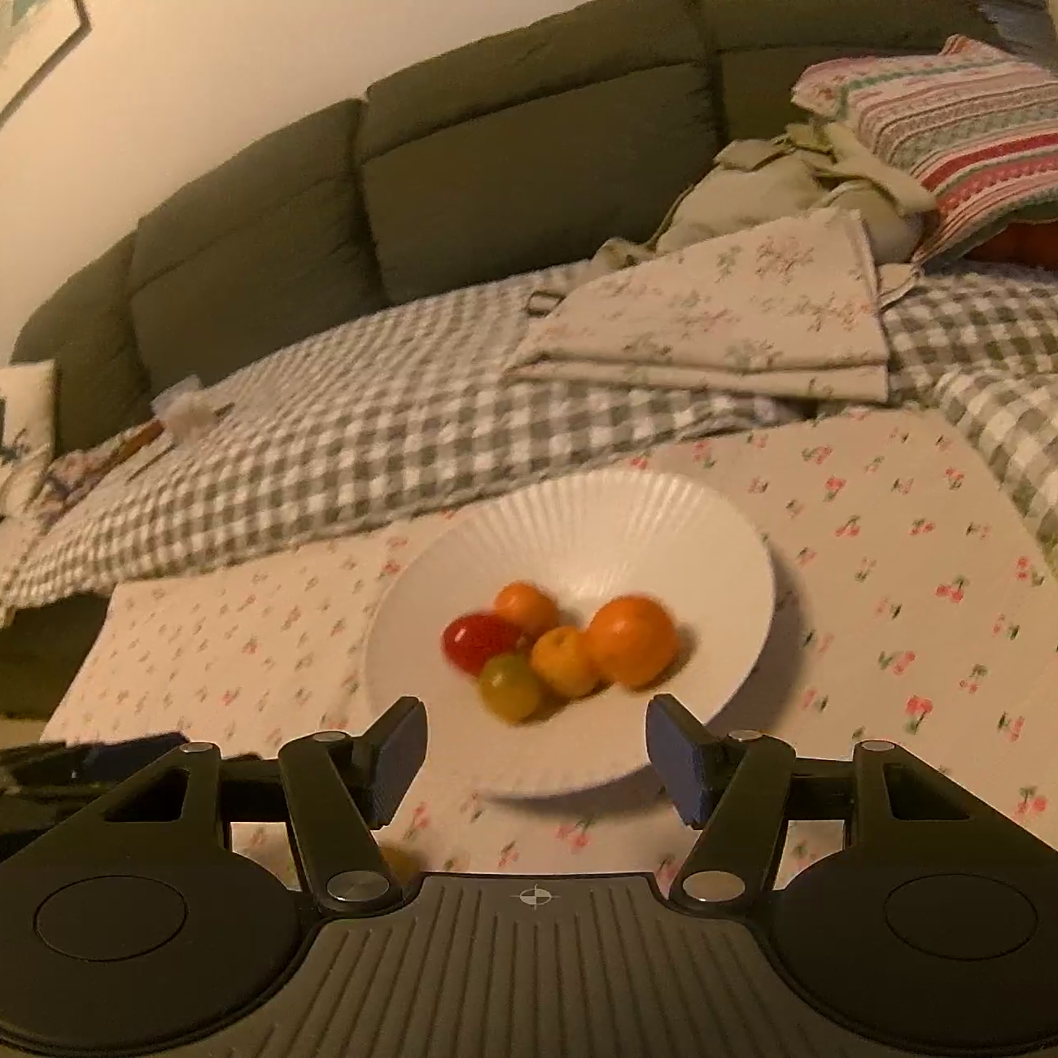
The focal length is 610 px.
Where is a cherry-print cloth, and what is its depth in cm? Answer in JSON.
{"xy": [923, 626], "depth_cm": 24.5}
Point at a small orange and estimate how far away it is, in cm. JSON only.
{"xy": [520, 601], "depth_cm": 31.5}
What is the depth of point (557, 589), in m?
0.35
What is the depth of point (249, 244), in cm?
89.7
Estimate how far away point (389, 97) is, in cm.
80.2
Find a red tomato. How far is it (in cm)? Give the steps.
Pixel: (475, 637)
Endpoints: (447, 659), (506, 621)
Size in the image = sqrt((506 - 447)**2 + (659 - 621)**2) = 70 px
Physical size ~ 3.5 cm
Depth = focal length * physical size / size in the image = 610 * 3.5 / 70 = 30.5 cm
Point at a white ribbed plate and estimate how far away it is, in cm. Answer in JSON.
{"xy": [592, 538], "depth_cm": 35.7}
